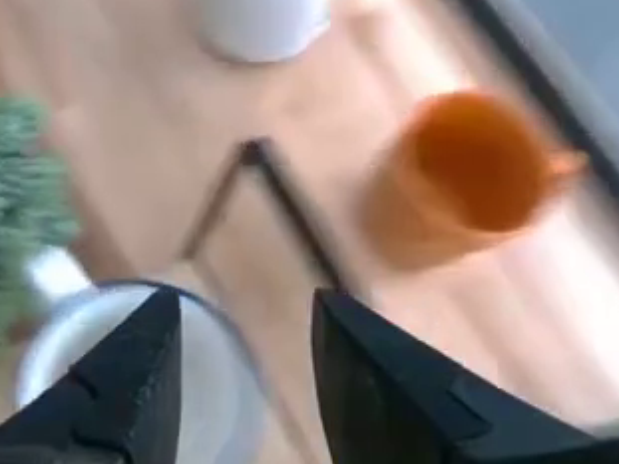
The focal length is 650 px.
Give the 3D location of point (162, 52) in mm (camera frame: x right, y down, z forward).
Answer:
(-104, -127, 444)

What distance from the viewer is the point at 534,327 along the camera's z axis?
0.450m

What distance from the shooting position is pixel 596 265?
478 mm

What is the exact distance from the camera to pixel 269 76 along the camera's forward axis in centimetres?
45.9

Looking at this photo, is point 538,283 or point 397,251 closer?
point 397,251

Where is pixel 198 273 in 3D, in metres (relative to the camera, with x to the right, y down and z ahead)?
(-0.063, 0.023, 0.356)

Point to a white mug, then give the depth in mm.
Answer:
[215, 391], 238 mm

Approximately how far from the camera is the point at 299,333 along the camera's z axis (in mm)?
406

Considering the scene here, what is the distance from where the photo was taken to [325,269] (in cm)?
42.4

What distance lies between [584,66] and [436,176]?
1494 millimetres

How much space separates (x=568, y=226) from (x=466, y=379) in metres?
0.434

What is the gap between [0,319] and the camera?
273mm

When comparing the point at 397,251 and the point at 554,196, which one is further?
the point at 397,251

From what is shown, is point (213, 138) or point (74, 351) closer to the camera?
point (74, 351)

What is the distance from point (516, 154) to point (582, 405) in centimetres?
16.7

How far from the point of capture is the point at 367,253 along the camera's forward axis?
43.5 cm

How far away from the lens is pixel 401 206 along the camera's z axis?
1.230 feet
